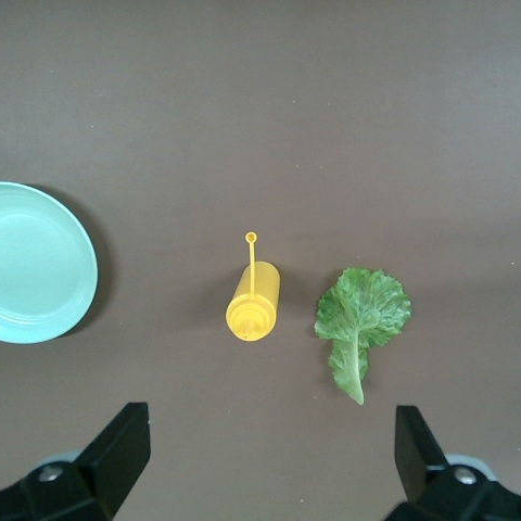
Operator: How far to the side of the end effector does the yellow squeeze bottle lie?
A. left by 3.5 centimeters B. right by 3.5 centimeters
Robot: A
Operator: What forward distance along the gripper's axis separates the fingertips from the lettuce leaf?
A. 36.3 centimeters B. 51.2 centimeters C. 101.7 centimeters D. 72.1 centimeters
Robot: A
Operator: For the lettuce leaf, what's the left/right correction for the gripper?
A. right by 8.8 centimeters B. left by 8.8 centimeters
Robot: A
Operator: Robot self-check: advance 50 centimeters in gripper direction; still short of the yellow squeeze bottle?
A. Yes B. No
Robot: B
